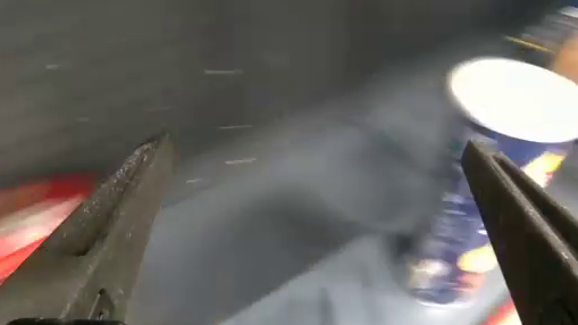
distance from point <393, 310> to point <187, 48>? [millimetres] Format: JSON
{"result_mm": 303}

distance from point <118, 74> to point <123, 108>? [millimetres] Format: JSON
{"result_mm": 33}

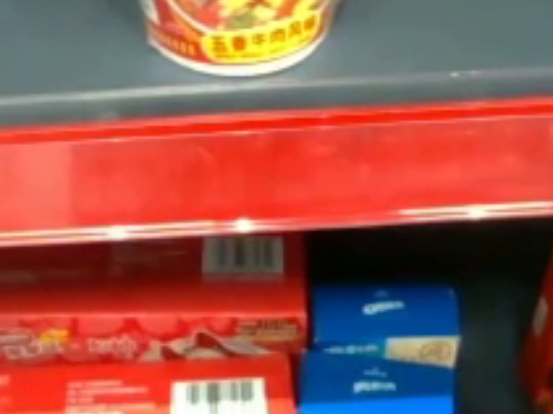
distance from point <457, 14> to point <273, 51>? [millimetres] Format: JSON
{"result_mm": 77}

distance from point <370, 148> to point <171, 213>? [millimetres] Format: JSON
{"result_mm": 68}

